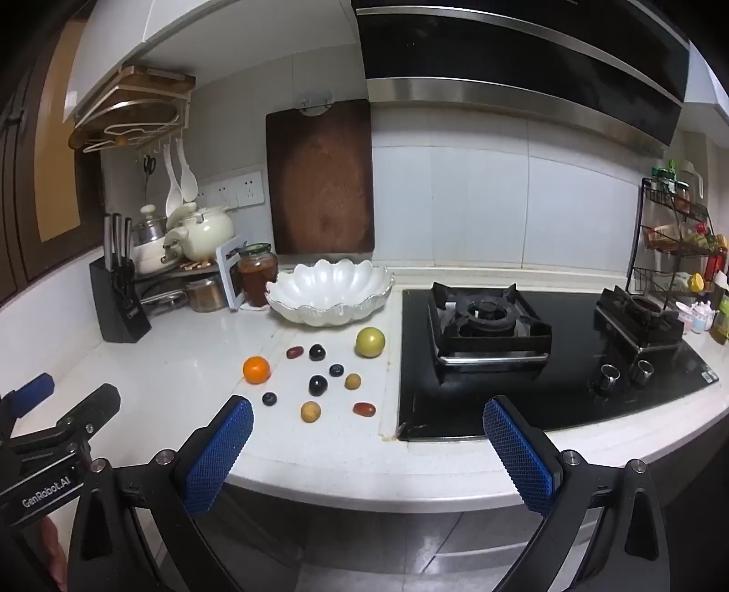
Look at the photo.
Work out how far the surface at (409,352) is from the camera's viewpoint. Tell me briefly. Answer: It's about 46.6 cm away.
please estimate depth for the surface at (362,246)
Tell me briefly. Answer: Roughly 68.5 cm from the viewpoint.
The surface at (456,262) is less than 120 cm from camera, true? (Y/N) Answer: Y.
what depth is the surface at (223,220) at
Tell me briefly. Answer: Maybe 63.1 cm.
